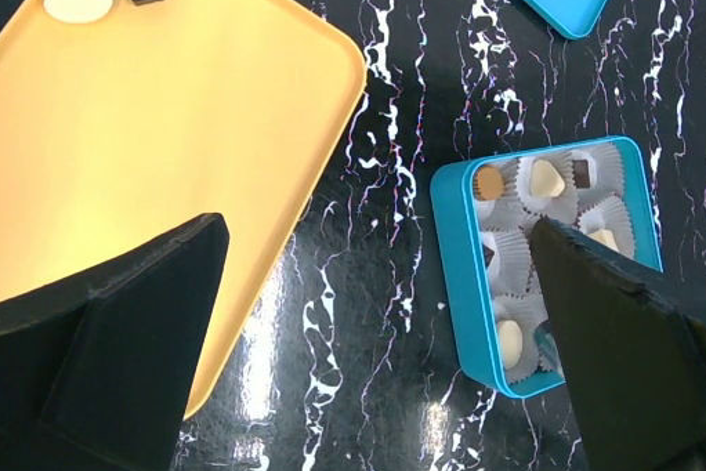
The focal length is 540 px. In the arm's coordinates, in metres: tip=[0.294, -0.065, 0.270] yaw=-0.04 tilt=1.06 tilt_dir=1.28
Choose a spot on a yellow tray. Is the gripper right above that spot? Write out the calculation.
Yellow tray: at (207, 100)
Going straight down, the gripper lands at: (237, 232)
Gap right in the image ≈ -0.026 m
Gap up in the image ≈ 0.094 m
Image right, in the arm's axes = (cos(yaw), sin(yaw)) = (cos(-0.04), sin(-0.04)) = (0.999, -0.040)
Image up, in the arm's axes = (-sin(yaw), cos(yaw)) = (0.040, 0.999)
Move = gap right × image right + gap up × image up = -0.026 × (0.999, -0.040) + 0.094 × (0.040, 0.999) = (-0.022, 0.095) m
Goal = tip + move = (0.294, -0.065) + (-0.022, 0.095) = (0.272, 0.030) m
Length of the move = √((-0.022)² + 0.095²) = 0.098 m
Lined up (within 0.02 m)? 0.098 ≥ 0.02, so no
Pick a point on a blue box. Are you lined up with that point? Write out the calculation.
Blue box: at (456, 218)
Going straight down, the gripper lands at: (237, 232)
Gap right in the image ≈ 0.160 m
Gap up in the image ≈ 0.012 m
Image right, in the arm's axes = (cos(yaw), sin(yaw)) = (cos(-0.04), sin(-0.04)) = (0.999, -0.040)
Image up, in the arm's axes = (-sin(yaw), cos(yaw)) = (0.040, 0.999)
Move = gap right × image right + gap up × image up = 0.160 × (0.999, -0.040) + 0.012 × (0.040, 0.999) = (0.160, 0.006) m
Goal = tip + move = (0.294, -0.065) + (0.160, 0.006) = (0.454, -0.059) m
Length of the move = √(0.160² + 0.006²) = 0.160 m
Lined up (within 0.02 m)? 0.160 ≥ 0.02, so no
